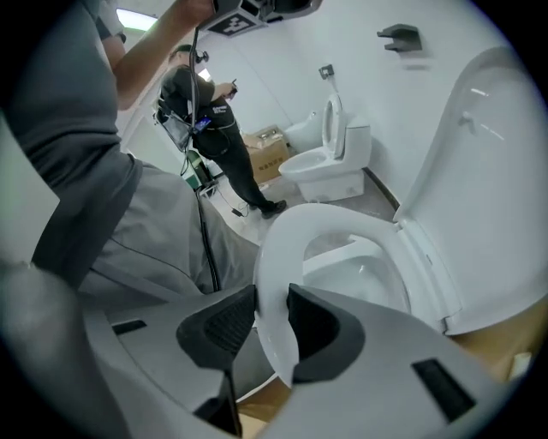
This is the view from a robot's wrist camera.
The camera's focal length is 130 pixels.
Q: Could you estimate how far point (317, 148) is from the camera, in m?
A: About 1.1 m
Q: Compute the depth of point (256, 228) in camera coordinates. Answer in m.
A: About 1.4 m
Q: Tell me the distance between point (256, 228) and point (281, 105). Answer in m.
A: About 2.2 m
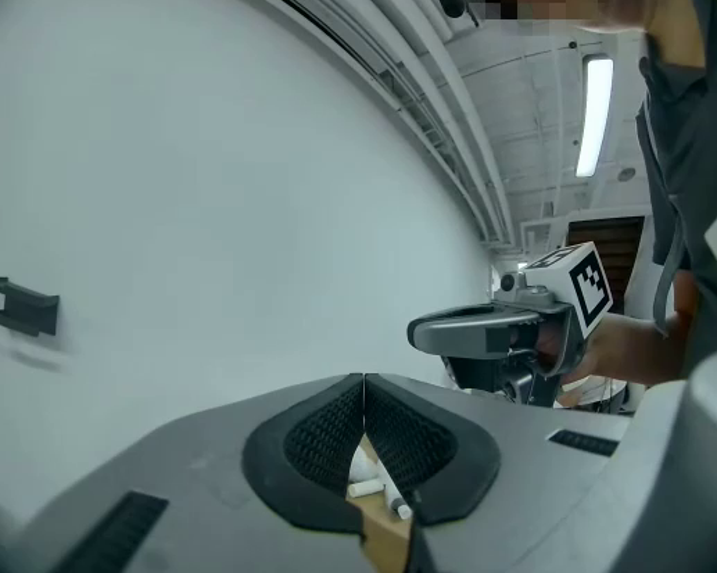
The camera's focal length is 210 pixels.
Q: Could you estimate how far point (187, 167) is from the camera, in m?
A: About 0.4 m
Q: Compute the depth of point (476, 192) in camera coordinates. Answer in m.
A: About 2.0 m
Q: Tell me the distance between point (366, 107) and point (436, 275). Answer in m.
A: About 1.3 m
